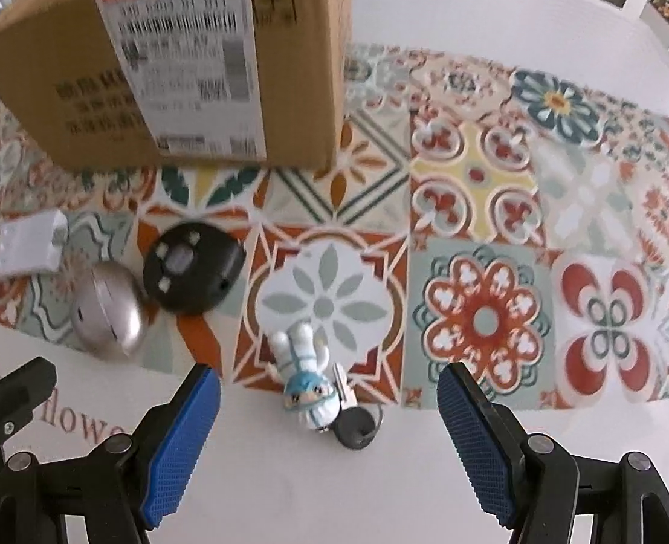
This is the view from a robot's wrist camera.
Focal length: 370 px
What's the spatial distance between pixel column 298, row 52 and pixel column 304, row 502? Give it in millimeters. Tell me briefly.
Pixel column 304, row 502 lies at a distance from pixel column 298, row 52 of about 217 mm.

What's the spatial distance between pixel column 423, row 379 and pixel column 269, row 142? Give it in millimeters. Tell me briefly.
Pixel column 269, row 142 lies at a distance from pixel column 423, row 379 of about 159 mm.

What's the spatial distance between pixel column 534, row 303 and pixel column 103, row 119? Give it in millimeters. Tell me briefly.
Pixel column 103, row 119 lies at a distance from pixel column 534, row 303 of about 288 mm.

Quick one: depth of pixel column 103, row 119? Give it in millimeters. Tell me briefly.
Along the camera's viewing axis, pixel column 103, row 119 is 187 mm out.

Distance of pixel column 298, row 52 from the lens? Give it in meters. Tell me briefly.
Measured from the camera, pixel column 298, row 52 is 0.145 m away.

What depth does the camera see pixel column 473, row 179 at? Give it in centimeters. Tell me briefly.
Pixel column 473, row 179 sits 23.1 cm from the camera.

